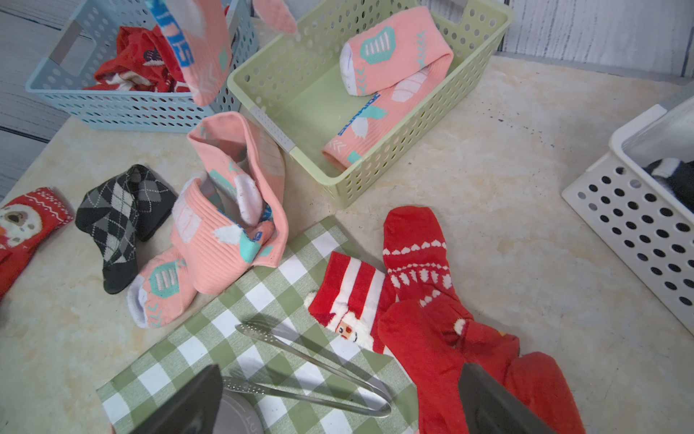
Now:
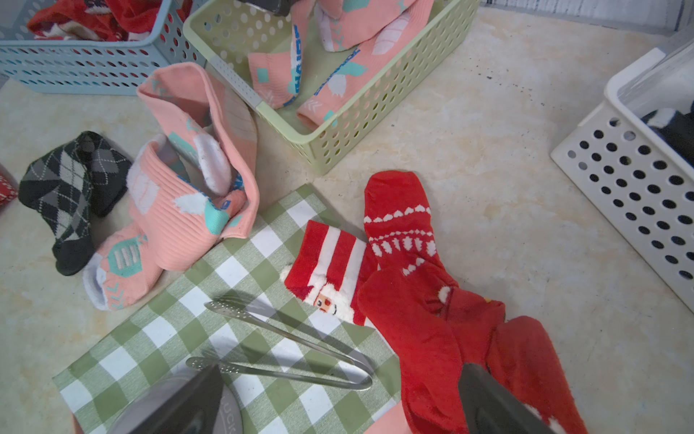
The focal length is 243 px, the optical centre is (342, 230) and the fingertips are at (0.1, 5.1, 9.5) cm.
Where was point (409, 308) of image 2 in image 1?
[427, 339]
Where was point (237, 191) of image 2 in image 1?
[266, 222]
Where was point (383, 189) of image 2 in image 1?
[401, 223]
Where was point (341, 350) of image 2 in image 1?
[360, 377]
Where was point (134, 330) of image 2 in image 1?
[170, 348]
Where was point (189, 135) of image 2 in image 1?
[230, 175]
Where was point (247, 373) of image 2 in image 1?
[271, 394]
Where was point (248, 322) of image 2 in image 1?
[273, 345]
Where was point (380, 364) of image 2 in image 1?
[398, 392]
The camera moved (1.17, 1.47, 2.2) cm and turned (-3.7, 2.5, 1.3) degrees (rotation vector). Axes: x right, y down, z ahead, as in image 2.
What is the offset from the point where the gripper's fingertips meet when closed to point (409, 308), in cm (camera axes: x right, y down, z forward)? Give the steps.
Same point in image 1: (427, 339)
Lens distortion: small, but non-square pixels can throw off triangulation
Estimated depth ≈ 20.3 cm
Right of the camera ≈ 5.6 cm
Down from the camera ≈ 6.0 cm
Offset = (right, down, depth) - fingertips = (5.6, 6.0, 20.3) - (0.1, 5.1, 9.5) = (5.5, 0.9, 10.8) cm
Between the fingers? no
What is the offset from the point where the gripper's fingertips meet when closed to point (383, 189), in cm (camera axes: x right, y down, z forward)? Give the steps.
Same point in image 1: (401, 223)
Lens distortion: small, but non-square pixels can throw off triangulation
Estimated depth ≈ 26.9 cm
Right of the camera ≈ 4.6 cm
Down from the camera ≈ -4.2 cm
Offset = (right, down, depth) - fingertips = (4.6, -4.2, 26.9) - (0.1, 5.1, 9.5) = (4.5, -9.3, 17.4) cm
Between the fingers? no
